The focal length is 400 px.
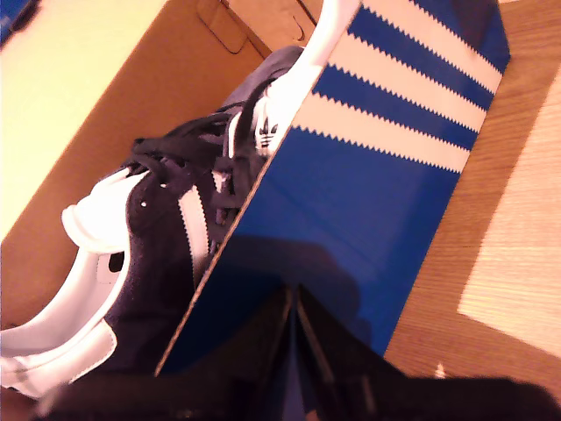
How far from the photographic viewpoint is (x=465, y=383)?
0.184 ft

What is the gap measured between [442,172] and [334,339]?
128mm

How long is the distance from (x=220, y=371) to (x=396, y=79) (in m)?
0.116

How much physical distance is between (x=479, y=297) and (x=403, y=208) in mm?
56

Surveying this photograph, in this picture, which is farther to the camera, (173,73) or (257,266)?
(173,73)

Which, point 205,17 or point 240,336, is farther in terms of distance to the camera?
point 205,17

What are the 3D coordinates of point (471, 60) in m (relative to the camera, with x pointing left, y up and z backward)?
(-0.087, 0.070, -0.188)

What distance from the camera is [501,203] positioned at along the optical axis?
197 mm

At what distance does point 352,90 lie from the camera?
12.8 centimetres

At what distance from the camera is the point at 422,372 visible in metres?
0.181

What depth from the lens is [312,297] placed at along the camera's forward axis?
118 millimetres

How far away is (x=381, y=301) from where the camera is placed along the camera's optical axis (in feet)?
0.581

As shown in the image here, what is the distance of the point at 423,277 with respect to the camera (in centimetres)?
20.1

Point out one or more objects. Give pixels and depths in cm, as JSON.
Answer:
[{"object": "box", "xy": [351, 210], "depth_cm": 14.4}]

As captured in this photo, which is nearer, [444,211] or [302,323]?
[302,323]

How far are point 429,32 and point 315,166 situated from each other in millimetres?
77

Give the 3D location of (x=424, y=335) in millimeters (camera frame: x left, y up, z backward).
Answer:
(-65, -59, -188)

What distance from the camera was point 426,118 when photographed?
169mm
